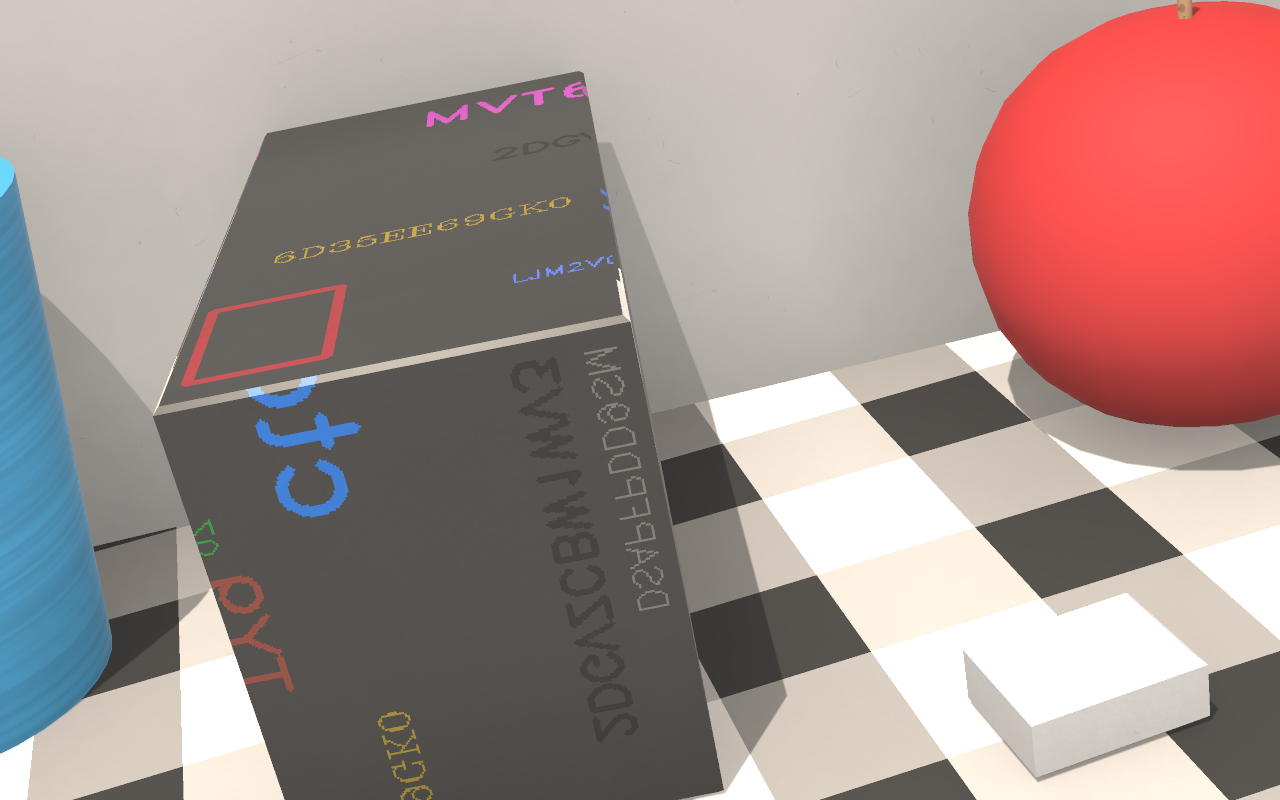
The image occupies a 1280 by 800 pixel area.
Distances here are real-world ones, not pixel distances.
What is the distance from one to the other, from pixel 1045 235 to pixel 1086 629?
0.244ft

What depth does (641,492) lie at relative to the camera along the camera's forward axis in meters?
0.233

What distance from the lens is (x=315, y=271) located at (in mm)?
258

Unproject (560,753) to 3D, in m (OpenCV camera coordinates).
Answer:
(-0.012, 0.051, 0.251)

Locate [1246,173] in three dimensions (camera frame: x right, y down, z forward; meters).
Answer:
(0.099, -0.037, 0.281)

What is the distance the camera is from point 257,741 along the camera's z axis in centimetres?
29.0

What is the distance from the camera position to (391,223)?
0.890 feet

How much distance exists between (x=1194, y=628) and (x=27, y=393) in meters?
0.194

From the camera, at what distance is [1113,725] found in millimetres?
246

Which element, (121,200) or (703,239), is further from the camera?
(703,239)

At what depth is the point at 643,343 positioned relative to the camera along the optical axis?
0.365m

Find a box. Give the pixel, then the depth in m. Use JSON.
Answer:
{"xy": [439, 465], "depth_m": 0.229}

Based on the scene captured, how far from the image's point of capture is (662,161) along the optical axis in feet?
1.146

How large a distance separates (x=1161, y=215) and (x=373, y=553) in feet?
0.464

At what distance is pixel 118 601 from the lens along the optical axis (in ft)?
1.119

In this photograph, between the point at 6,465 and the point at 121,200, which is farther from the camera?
the point at 121,200

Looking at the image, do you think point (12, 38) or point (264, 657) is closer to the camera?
point (264, 657)

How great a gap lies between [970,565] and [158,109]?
6.84 inches
